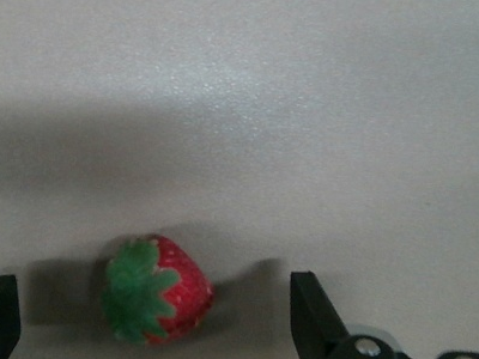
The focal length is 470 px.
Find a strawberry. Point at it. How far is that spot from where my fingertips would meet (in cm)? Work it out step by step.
Where the fingertips would meet: pixel (155, 284), depth ≈ 16.4 cm
Strawberry: pixel (157, 293), depth ≈ 13.7 cm
Ahead = object depth - fingertip depth = 13.7 - 16.4 = -2.7 cm
Right of the fingertips ≈ 0.2 cm
Down from the fingertips ≈ -0.7 cm
Total distance = √(ahead² + right² + down²) = √((-2.7)² + 0.2² + (-0.7)²) = 2.8 cm
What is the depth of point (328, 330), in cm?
11.4
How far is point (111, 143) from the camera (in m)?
0.159
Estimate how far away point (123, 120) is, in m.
0.159
